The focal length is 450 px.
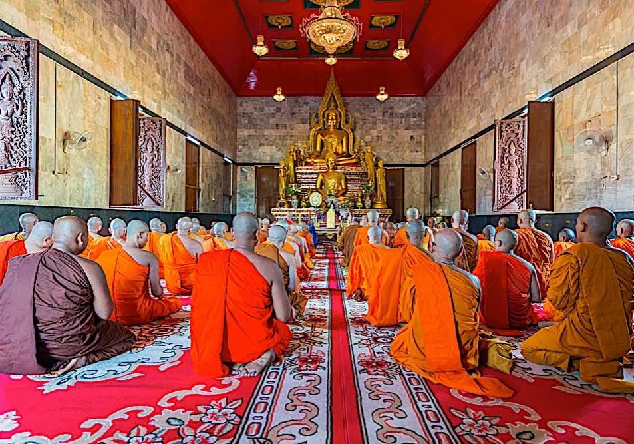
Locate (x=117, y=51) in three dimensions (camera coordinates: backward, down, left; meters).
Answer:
(-8.79, -3.35, 3.93)

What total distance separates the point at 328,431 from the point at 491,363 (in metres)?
1.64

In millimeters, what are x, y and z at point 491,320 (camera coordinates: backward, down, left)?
(-4695, 1036, -1841)

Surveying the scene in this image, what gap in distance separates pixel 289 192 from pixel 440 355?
15.6 meters

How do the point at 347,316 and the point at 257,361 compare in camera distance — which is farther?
the point at 347,316

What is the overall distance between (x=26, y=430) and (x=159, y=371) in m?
1.04

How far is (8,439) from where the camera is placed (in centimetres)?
230

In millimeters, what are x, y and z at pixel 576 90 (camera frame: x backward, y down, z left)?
(-7707, -2275, -4481)

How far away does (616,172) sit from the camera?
21.8 ft

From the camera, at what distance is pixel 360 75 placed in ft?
63.1

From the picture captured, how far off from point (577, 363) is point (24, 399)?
3854 mm

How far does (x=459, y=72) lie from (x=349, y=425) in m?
14.0

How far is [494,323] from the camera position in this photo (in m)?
4.69

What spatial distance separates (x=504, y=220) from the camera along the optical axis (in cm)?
754

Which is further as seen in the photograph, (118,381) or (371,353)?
(371,353)

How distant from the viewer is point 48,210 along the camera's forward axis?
674cm

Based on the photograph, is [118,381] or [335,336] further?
[335,336]

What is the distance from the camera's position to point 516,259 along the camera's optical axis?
4.65 meters

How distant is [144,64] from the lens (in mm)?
10000

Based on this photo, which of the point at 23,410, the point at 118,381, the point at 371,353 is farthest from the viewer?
the point at 371,353

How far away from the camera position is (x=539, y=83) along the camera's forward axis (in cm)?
898

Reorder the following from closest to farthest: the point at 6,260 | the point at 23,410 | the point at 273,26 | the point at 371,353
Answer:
the point at 23,410, the point at 371,353, the point at 6,260, the point at 273,26

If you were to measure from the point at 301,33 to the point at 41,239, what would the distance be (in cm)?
1386
